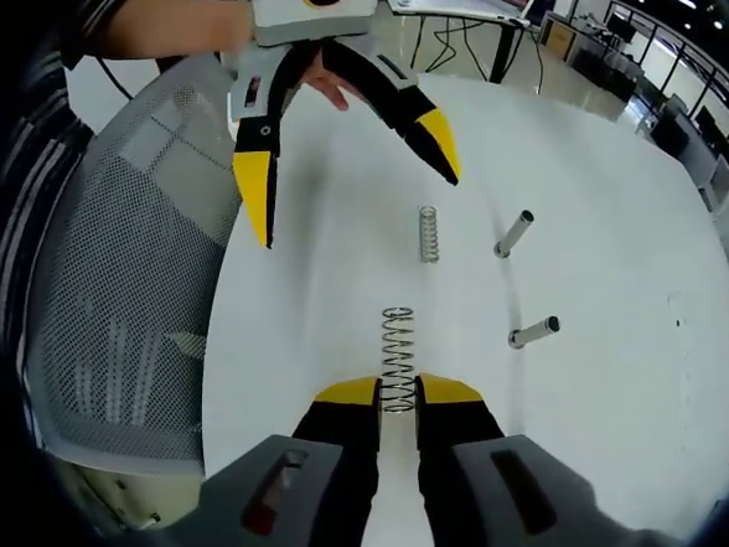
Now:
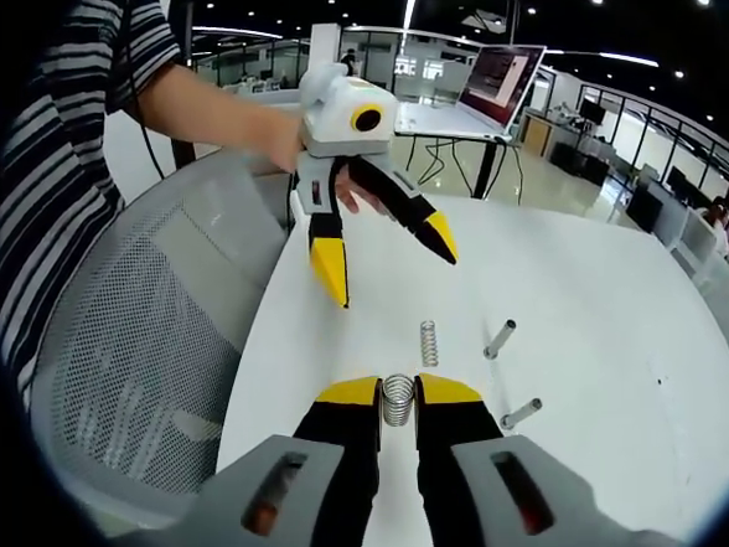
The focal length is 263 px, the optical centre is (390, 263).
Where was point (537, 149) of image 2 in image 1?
[560, 54]
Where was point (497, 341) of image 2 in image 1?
[511, 236]
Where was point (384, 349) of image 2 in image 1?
[380, 238]
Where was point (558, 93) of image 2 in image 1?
[584, 4]
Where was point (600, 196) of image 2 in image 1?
[625, 112]
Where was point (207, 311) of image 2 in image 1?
[190, 221]
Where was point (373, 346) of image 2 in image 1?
[368, 235]
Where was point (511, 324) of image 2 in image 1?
[527, 216]
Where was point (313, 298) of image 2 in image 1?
[302, 186]
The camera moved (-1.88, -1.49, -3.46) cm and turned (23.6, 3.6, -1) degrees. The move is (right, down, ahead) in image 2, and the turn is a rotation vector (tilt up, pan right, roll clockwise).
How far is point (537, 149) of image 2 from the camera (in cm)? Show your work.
Match in image 1: (560, 54)
Lens distortion: too large to triangulate
Depth by eye ≈ 398.5 cm
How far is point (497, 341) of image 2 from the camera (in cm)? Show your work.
Match in image 1: (511, 236)
Lens distortion: too large to triangulate
Depth by eye ≈ 24.6 cm
